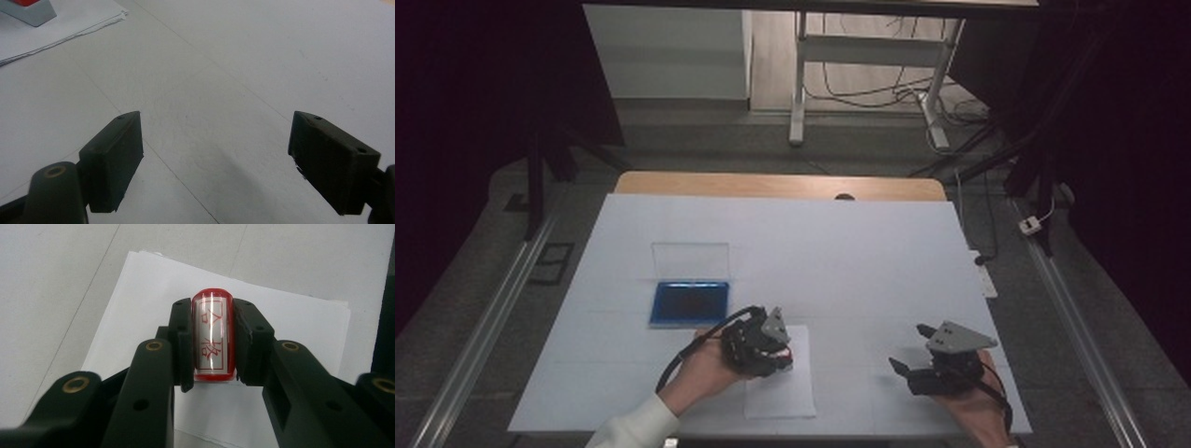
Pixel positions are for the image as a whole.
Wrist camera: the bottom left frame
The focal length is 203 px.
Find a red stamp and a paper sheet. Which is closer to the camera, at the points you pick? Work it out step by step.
Red stamp: at (212, 337), depth ≈ 10.2 cm
Paper sheet: at (298, 324), depth ≈ 13.5 cm
Compare the depths: 10.2 < 13.5
Closer to the camera: red stamp
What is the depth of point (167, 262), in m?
0.14
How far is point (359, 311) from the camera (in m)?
0.14
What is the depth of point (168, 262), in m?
0.14
